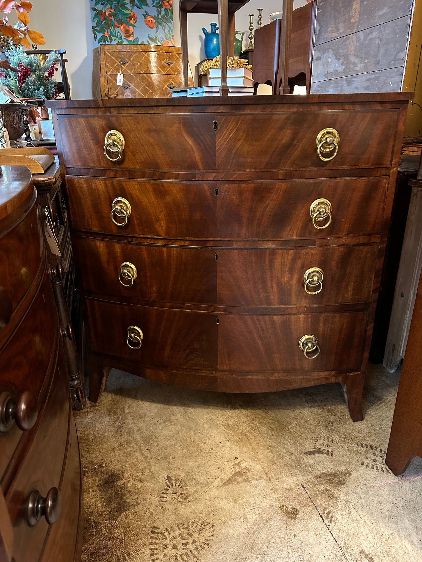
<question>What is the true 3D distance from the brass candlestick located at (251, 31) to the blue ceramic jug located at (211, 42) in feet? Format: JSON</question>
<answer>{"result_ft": 1.1}</answer>
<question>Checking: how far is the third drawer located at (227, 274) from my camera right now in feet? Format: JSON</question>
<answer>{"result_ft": 5.0}</answer>
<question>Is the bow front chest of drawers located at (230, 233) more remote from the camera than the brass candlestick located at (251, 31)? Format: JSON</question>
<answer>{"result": false}</answer>
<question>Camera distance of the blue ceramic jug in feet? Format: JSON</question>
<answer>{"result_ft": 13.0}</answer>
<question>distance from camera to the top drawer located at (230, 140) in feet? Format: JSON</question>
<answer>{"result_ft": 4.6}</answer>
